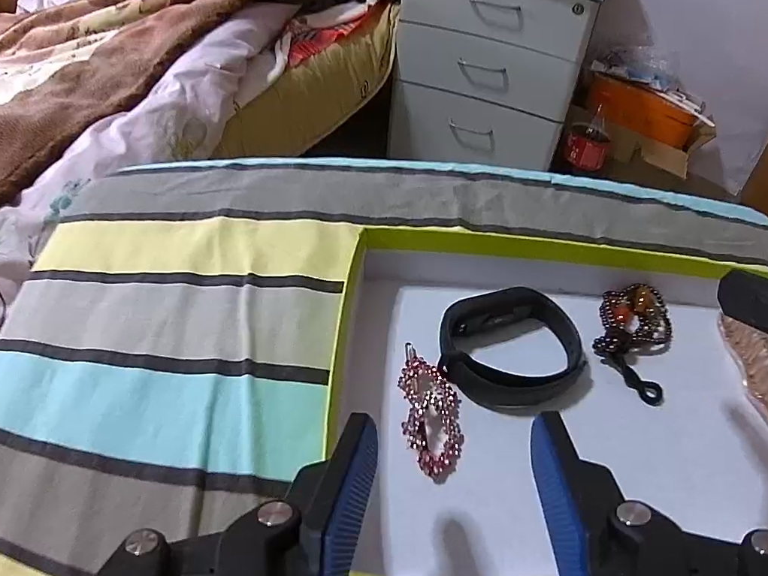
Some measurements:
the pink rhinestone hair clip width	2.0 cm
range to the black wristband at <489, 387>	18.1 cm
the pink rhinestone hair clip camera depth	18.4 cm
